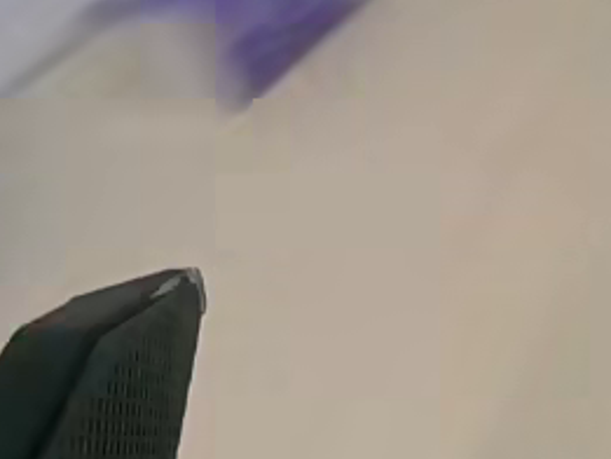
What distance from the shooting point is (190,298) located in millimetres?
101

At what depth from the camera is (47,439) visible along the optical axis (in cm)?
6.8

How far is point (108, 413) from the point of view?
7.7cm

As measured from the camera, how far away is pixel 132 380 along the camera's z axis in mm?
83
